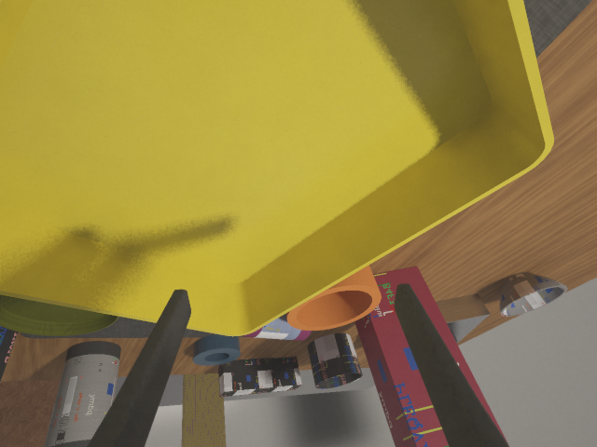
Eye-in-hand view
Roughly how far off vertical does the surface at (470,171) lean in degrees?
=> 0
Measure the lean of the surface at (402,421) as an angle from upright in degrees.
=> 1
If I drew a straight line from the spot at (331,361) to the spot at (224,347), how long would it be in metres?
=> 0.167
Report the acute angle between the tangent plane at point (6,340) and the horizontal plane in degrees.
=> 90
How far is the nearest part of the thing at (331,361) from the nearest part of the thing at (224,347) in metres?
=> 0.122
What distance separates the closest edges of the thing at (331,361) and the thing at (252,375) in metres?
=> 0.029
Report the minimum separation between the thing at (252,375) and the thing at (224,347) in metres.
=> 0.041
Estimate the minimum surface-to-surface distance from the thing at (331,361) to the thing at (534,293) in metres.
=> 0.220
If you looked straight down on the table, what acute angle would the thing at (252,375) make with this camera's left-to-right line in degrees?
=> 27
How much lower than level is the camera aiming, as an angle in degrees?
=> 39
